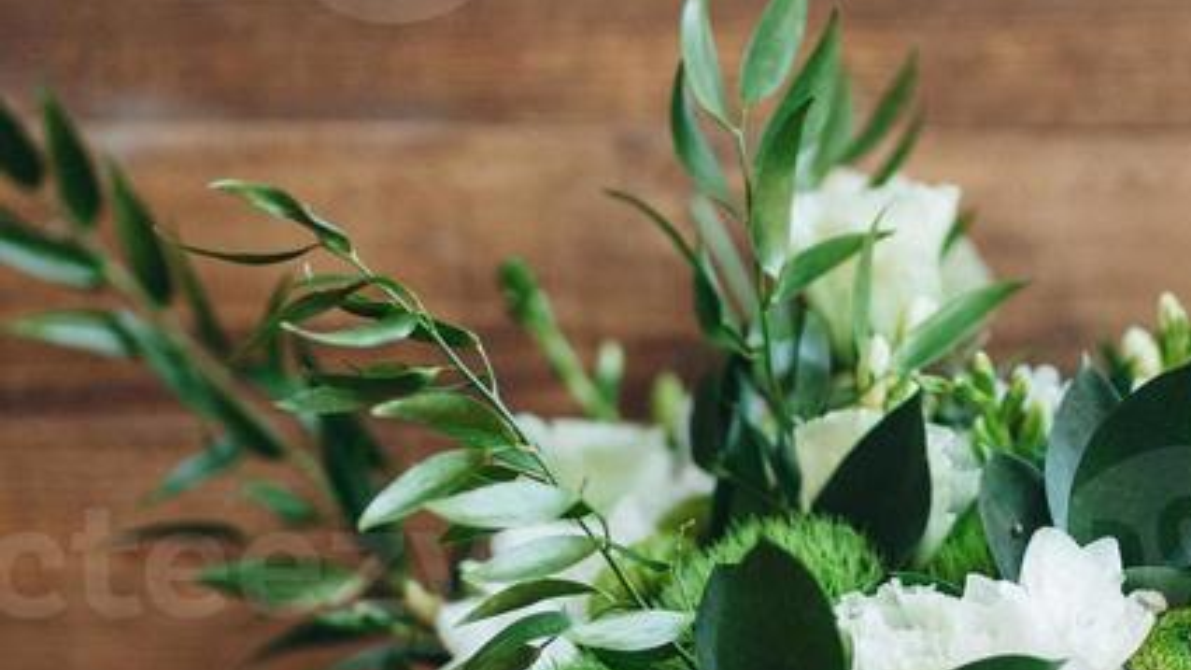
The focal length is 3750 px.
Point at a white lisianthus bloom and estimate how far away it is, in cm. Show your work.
Pixel: (999, 623)
Edge pixels: (853, 654), (1150, 604)
Size in the image = √((1150 − 853)² + (654 − 604)²) = 301 px
Physical size ≈ 6.6 cm
Distance = focal length × physical size ÷ size in the image = 3750 × 6.6 ÷ 301 = 82.2 cm
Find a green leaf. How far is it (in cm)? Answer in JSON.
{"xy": [774, 662], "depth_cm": 80.4}
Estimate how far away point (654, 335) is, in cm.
105.8
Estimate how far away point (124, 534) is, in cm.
105.9
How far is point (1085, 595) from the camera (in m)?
0.822
